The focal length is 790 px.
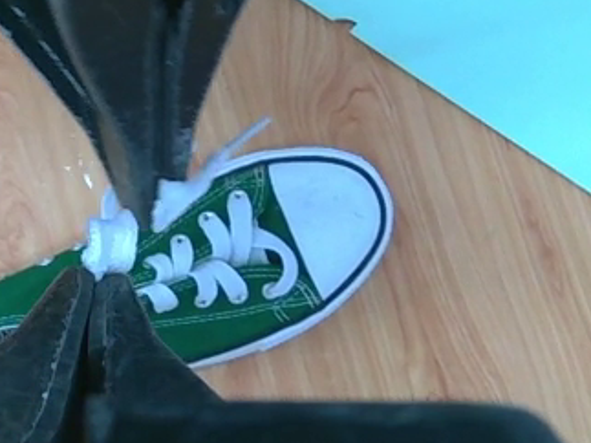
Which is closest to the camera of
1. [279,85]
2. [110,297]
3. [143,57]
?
[110,297]

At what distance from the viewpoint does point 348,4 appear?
449 millimetres

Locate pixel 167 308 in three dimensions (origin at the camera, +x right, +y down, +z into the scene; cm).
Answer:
(-5.9, 4.0, 35.9)

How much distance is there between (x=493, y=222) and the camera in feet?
1.509

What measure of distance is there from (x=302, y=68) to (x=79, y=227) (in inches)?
5.97

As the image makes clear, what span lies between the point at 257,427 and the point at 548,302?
0.450 metres

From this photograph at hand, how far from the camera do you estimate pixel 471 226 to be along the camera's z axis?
457 mm

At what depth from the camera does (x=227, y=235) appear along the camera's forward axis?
37.8cm

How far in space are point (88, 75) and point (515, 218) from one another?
1.153 feet

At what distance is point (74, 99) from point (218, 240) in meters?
0.185

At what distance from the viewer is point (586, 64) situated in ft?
1.564

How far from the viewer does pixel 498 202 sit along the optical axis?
461mm

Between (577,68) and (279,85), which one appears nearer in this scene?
(279,85)

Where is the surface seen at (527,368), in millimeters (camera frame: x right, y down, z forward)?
(120, 78, 458)

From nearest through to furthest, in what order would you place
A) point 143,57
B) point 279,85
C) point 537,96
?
point 143,57 → point 279,85 → point 537,96

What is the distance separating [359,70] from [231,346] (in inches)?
6.68

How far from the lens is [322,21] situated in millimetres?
449

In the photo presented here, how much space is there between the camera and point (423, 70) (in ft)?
1.496

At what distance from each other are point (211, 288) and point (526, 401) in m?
0.191

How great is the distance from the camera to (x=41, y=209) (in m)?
0.408

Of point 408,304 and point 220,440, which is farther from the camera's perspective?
point 408,304

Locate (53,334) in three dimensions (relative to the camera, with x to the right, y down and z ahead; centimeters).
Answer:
(-3.4, 1.6, 10.7)

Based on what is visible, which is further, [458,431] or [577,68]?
[577,68]
